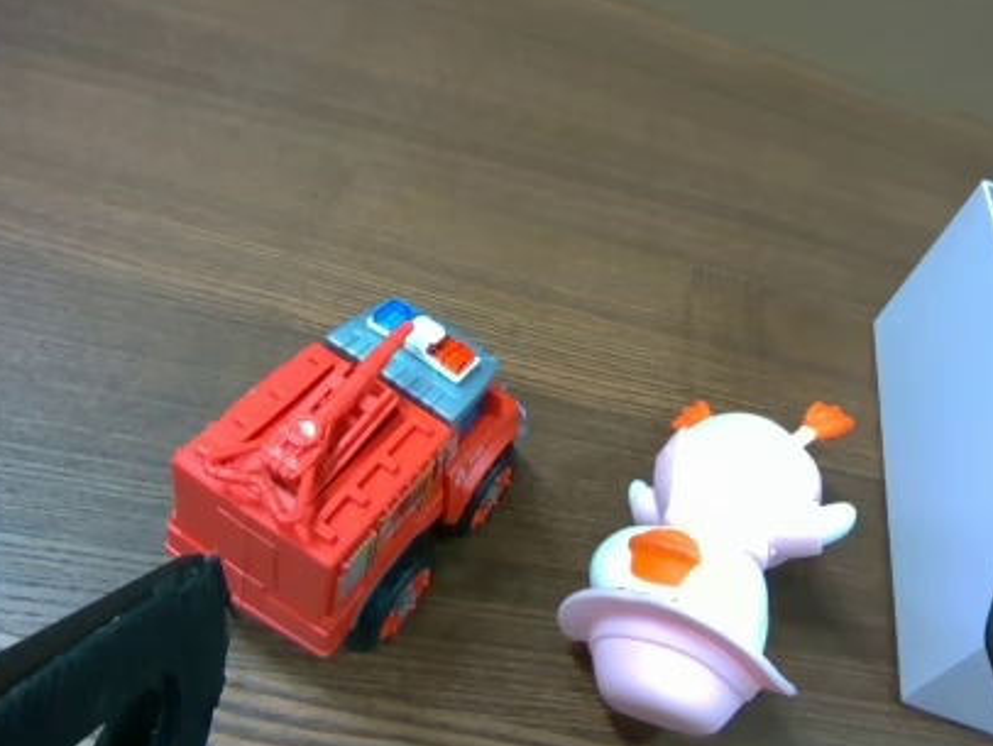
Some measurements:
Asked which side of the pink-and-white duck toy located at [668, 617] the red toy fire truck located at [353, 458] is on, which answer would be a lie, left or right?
right
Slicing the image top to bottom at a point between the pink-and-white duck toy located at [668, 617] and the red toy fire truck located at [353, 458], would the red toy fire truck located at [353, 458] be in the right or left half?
left
